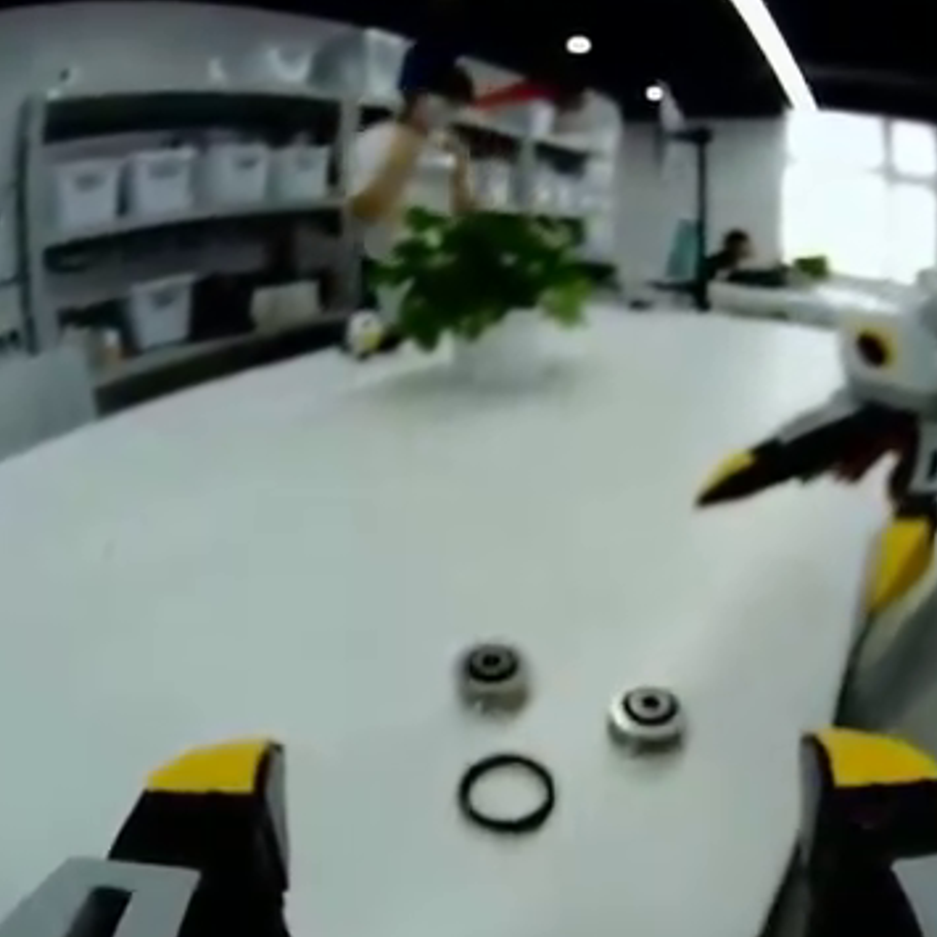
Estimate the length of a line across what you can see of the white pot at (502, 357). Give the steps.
Physical size ≈ 14.9 cm
Edge pixels: (452, 348), (542, 348)
Size in the image = 542 - 452 = 90 px
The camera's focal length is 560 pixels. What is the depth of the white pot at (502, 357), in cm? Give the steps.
Distance = focal length * physical size / size in the image = 560 * 14.9 / 90 = 92.7 cm
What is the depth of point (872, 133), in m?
3.526
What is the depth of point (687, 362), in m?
1.065
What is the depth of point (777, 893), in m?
0.178
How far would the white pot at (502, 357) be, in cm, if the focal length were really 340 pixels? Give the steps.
Distance = focal length * physical size / size in the image = 340 * 14.9 / 90 = 56.3 cm
